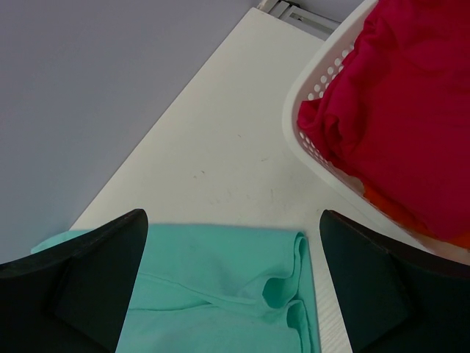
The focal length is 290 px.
> How far does the camera sit from the crimson cloth @ (389, 121)? Roughly is fine.
Approximately 11 inches
> How far left or right should I steer the arm to line up with the crimson cloth @ (389, 121)? Roughly is fine.
Right: 6 inches
> What forward distance along the gripper's pointing direction separates the fingertips from the mint cloth @ (219, 288)? Roughly is fine.
Approximately 2 inches
